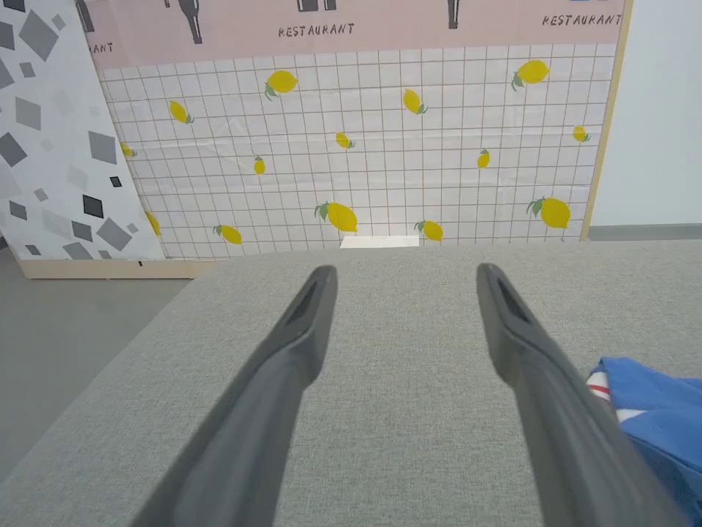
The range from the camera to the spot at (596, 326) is 11.2 inches.
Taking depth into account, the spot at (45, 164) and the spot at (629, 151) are 61.1 inches apart.
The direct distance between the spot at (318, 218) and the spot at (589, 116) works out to 26.9 inches.
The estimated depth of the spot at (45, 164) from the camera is 39.0 inches.
